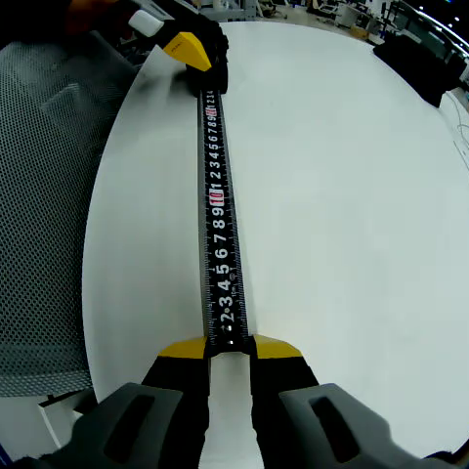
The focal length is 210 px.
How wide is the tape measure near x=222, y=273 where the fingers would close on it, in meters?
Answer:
0.023 m or so.
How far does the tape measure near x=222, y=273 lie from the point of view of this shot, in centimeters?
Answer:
Maybe 12.7 cm.
